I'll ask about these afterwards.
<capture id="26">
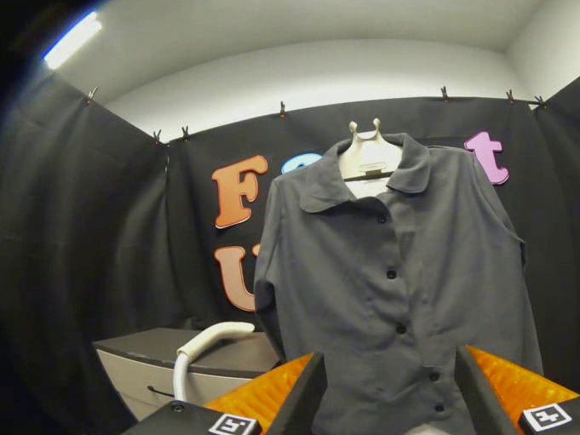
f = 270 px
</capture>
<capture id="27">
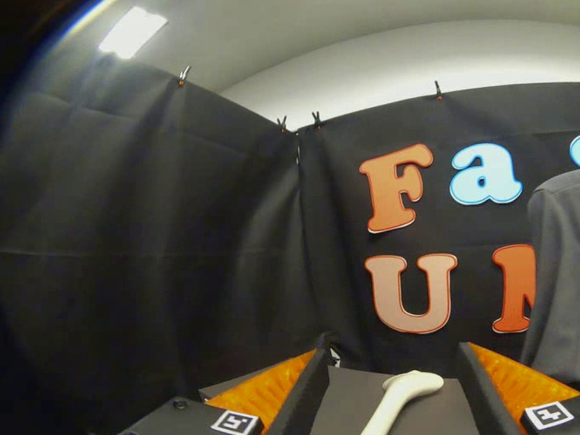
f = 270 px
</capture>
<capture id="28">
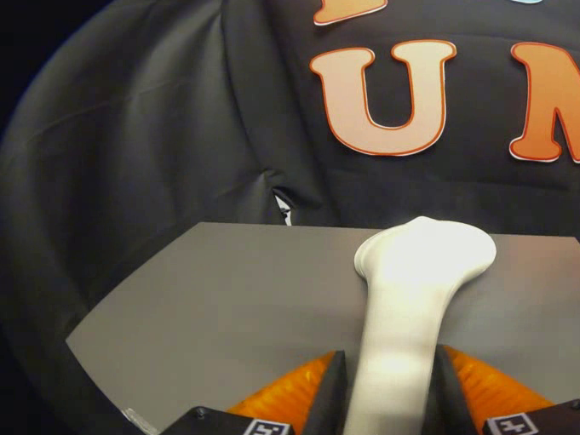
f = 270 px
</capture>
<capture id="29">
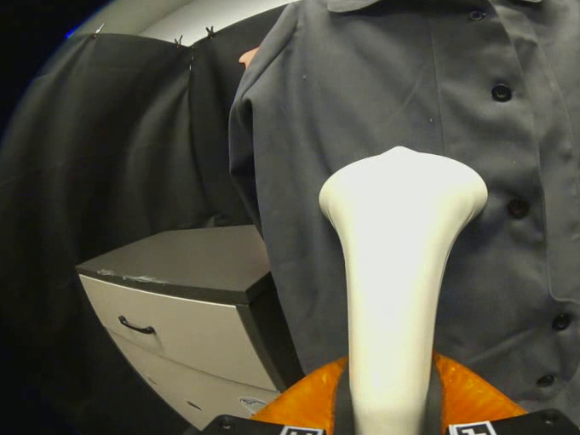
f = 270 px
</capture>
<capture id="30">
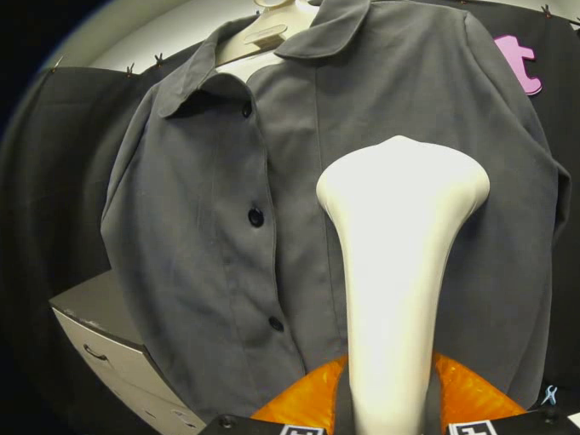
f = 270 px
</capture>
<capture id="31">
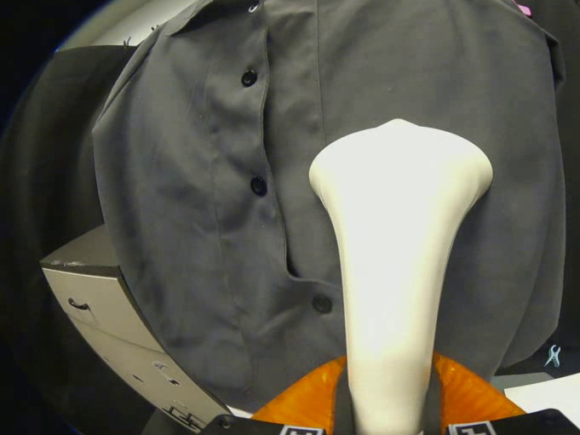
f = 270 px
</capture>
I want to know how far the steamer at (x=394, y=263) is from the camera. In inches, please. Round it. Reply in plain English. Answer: 4 inches, roughly.
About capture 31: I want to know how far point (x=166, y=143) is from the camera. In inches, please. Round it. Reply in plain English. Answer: It's 10 inches away.
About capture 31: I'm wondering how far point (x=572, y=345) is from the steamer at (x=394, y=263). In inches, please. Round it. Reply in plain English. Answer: roughly 56 inches
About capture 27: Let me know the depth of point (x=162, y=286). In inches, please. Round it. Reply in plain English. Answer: Roughly 28 inches.
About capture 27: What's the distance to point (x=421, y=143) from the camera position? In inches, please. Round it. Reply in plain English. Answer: Point (x=421, y=143) sits about 37 inches away.
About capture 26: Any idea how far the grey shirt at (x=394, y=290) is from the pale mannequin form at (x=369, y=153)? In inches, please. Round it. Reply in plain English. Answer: Around 12 inches, point to point.
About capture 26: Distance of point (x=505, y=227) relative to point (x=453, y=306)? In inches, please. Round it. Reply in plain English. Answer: About 7 inches, straight-line.
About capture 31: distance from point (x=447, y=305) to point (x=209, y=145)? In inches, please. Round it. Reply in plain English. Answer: About 10 inches apart.
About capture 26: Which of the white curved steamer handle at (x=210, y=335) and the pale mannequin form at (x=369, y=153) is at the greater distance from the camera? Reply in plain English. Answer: The white curved steamer handle is further.
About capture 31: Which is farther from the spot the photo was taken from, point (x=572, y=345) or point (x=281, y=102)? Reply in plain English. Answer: I'd go with point (x=572, y=345).
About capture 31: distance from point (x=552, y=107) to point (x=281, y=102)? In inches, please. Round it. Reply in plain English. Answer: Close to 8 inches.
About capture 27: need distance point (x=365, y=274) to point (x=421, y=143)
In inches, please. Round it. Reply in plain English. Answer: Looks like 25 inches.
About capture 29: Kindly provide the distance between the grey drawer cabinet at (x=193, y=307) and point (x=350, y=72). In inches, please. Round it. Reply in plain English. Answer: ~13 inches
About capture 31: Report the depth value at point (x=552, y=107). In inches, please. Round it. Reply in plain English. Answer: 4 inches or so.
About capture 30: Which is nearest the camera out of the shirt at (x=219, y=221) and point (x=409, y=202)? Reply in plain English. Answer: Point (x=409, y=202) is nearer the lens.
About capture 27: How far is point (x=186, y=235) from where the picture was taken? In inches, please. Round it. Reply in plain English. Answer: Around 32 inches.
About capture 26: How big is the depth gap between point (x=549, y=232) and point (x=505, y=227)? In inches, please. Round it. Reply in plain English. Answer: Point (x=549, y=232) is 17 inches farther back.
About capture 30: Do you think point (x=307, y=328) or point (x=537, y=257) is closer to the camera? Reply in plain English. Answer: Closer: point (x=537, y=257)
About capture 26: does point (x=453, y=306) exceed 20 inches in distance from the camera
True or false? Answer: False
